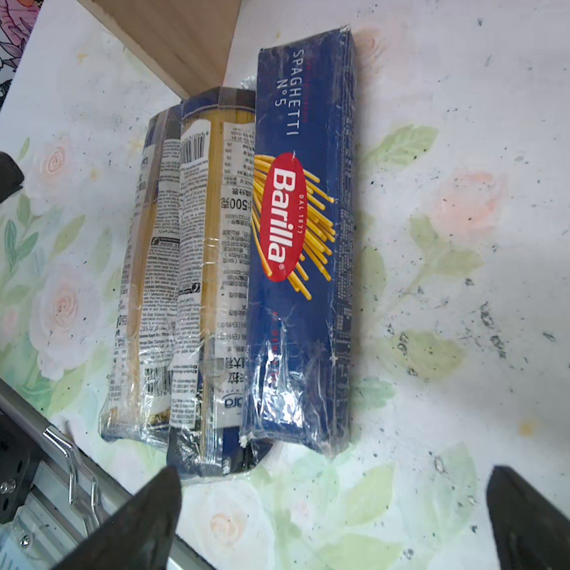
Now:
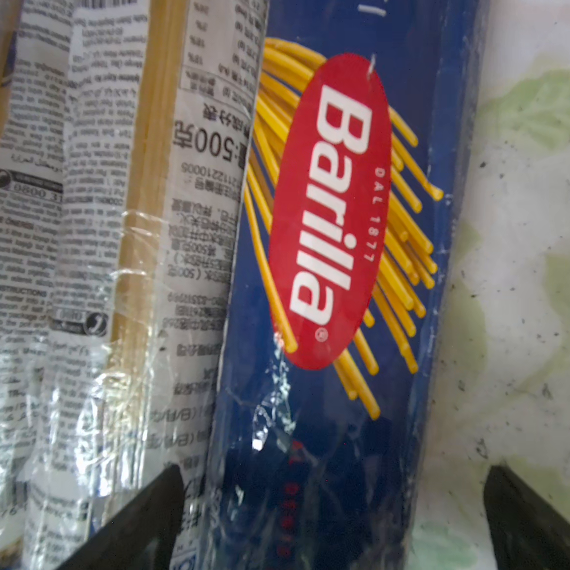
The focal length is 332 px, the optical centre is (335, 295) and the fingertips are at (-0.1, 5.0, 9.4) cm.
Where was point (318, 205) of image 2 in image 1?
[276, 215]
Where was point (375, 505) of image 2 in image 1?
[314, 338]
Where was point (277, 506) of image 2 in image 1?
[269, 341]
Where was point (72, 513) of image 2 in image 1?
[190, 370]
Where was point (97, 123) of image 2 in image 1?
[191, 207]
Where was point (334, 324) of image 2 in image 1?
[286, 261]
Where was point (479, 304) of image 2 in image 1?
[379, 253]
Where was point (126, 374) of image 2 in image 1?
[208, 306]
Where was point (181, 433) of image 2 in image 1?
[233, 333]
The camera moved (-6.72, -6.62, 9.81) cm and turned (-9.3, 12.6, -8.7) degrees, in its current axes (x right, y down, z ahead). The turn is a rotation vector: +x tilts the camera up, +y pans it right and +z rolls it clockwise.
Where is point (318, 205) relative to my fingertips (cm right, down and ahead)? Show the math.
Same point in image 1: (276, 215)
Lens distortion: small
Without the rotation = (276, 215) rotated by (9.3, -12.6, 8.7) degrees = (210, 132)
Shift in x = 210 - 318 = -108 px
Pixels from centre = 210 - 335 = -125 px
Depth = (focal length · move right - pixels from centre · move ahead) / shift = (332 · (-6.72) - (-125) · 9.81) / (-108) = (-2231.04 - (-1226.25)) / (-108) = -1004.79 / (-108) = 9.3 cm
Right of the camera = (x - centre x) · depth / focal length = (318 - 335) · 9.3 / 332 = -0.5 cm
Down from the camera = (y - centre y) · depth / focal length = (205 - 295) · 9.3 / 332 = -2.5 cm
From the fingertips = (right, down, depth) - fingertips = (-0.5, -2.5, 9.3) - (-0.1, 5.0, 9.4) = (-0.4, -7.5, -0.1) cm
Between the fingers? no
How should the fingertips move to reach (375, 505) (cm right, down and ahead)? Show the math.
Same point in image 1: (314, 338)
Lens distortion: small
Without the rotation = (314, 338) rotated by (9.3, -12.6, 8.7) degrees = (237, 275)
Shift in y = 275 - 505 = -230 px
Pixels from centre = 275 - 295 = -20 px
Depth = (focal length · move down - pixels from centre · move ahead) / shift = (332 · (-6.62) - (-20) · 9.81) / (-230) = (-2197.84 - (-196.2)) / (-230) = -2001.64 / (-230) = 8.7 cm
Right of the camera ≈ 1.0 cm
Down from the camera ≈ 5.1 cm
From the fingertips = (right, down, depth) - fingertips = (1.0, 5.1, 8.7) - (-0.1, 5.0, 9.4) = (1.1, 0.1, -0.7) cm
Between the fingers? yes
